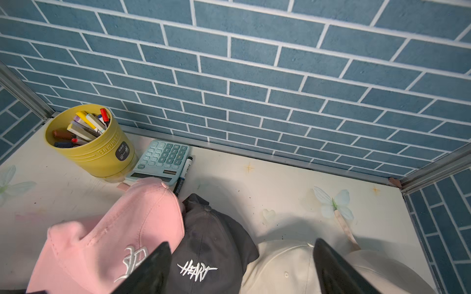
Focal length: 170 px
If the calculator must end up exactly halfway across the photo, which way does it travel, right or left?
=> right
For someone standing in front of the camera and facing it, is the calculator to their left or right?
=> right
Which would a tape measure from the camera show a smaller reading for, the cap at <215, 252> or the calculator?
=> the cap
If the camera fired its flash, would the calculator catch less of that light than the cap at <215, 252>?
=> yes
